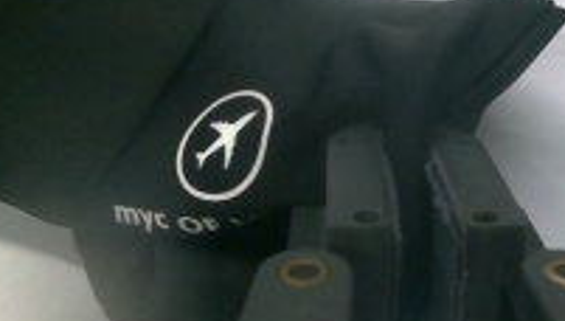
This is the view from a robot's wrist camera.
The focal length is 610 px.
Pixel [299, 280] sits 6.9 centimetres from the camera.
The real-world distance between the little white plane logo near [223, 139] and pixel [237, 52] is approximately 3.0 centimetres.
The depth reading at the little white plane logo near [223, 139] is 12.6 centimetres.
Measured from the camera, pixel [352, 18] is 13.7 centimetres away.
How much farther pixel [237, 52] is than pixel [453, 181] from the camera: 6.4 centimetres.
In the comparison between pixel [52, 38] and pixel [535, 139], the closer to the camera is pixel [535, 139].
